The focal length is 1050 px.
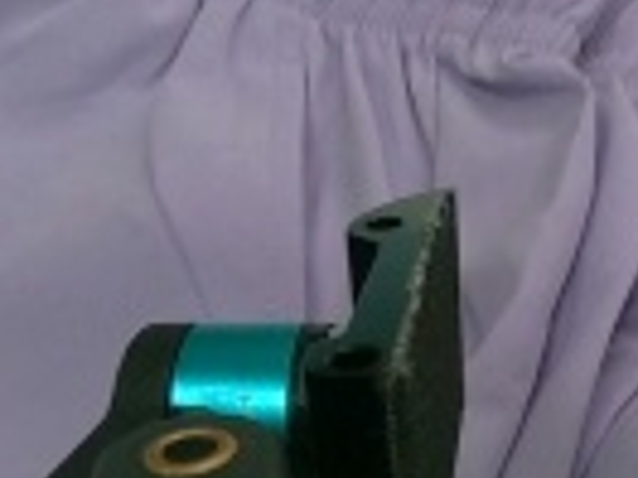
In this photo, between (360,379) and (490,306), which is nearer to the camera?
(360,379)

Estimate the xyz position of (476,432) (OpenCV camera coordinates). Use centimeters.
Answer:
(2.3, 2.9, 15.4)

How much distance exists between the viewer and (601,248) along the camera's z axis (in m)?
0.165

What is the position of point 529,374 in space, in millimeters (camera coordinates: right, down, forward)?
(31, 20, 154)

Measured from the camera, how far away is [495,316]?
16.4 centimetres

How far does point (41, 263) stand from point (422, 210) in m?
0.093

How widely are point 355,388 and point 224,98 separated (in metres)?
0.138

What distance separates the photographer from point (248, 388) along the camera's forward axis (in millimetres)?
87

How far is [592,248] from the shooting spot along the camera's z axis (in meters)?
0.166

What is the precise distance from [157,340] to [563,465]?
0.253ft

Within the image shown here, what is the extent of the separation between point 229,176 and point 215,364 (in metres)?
0.107

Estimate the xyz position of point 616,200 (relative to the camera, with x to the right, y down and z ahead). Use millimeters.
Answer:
(49, -7, 170)

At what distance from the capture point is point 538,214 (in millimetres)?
172

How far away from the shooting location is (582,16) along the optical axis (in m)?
0.197

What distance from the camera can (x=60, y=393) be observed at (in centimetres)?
17.0

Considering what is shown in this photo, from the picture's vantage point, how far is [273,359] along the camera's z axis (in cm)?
8.9

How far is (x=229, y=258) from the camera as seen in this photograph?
0.591ft

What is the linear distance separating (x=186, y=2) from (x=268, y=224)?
6.8 centimetres

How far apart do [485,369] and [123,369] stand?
77 mm
